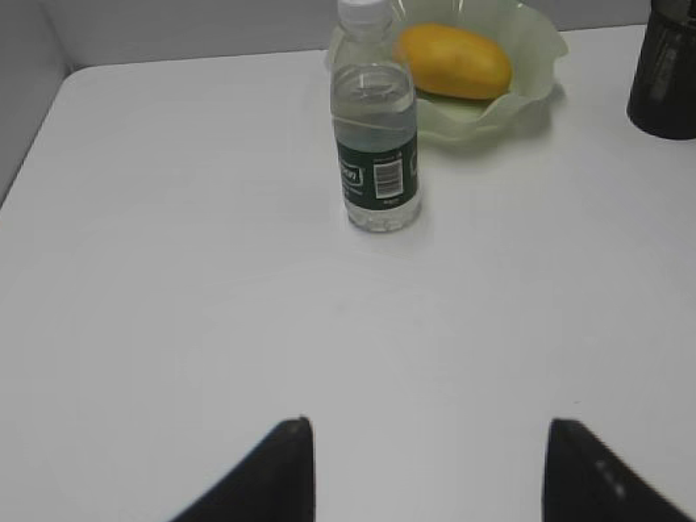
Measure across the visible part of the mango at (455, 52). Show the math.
Real size ≈ 6.0 cm
Endpoints: (445, 94), (461, 29)
Size in pixels = sqrt((461 - 445)^2 + (94 - 29)^2) = 67 px
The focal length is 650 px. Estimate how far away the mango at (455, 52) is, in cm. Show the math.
Depth = focal length * real size / size in pixels = 650 * 6.0 / 67 = 58.2 cm
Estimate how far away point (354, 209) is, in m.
0.49
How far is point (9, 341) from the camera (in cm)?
44.2
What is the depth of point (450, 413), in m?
0.40
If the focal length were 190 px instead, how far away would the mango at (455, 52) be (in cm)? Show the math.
Depth = focal length * real size / size in pixels = 190 * 6.0 / 67 = 17.0 cm
